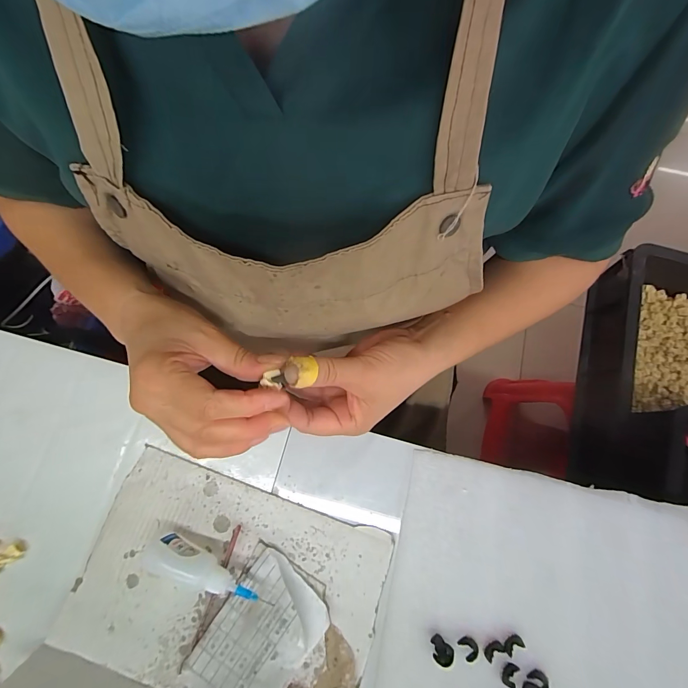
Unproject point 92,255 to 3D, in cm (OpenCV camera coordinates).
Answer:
(-20.1, -7.0, 27.4)

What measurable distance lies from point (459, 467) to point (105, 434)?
12.30 inches

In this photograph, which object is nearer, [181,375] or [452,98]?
[452,98]

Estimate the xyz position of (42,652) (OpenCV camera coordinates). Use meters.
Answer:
(-0.226, 0.231, 0.257)

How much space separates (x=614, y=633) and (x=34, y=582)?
46.7 centimetres

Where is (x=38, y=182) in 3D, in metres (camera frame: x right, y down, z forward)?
(-0.225, -0.119, 0.253)

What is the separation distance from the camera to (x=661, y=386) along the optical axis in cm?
61.4

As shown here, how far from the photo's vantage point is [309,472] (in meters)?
0.300

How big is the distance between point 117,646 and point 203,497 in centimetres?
12.0

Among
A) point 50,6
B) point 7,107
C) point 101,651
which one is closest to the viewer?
point 50,6

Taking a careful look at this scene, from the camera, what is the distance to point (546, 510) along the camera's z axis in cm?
29.6

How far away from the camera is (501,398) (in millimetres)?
976

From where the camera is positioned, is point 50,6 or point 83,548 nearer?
point 50,6

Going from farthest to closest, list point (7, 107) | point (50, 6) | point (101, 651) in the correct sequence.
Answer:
point (101, 651)
point (7, 107)
point (50, 6)

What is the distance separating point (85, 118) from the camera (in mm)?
161

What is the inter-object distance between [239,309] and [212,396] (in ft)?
0.197

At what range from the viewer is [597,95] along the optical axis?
16.6 centimetres

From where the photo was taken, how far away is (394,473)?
300mm

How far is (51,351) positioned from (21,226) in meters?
0.109

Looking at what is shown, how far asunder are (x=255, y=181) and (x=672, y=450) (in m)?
0.527

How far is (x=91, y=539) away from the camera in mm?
282

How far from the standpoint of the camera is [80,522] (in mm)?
284

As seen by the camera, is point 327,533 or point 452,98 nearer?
point 452,98
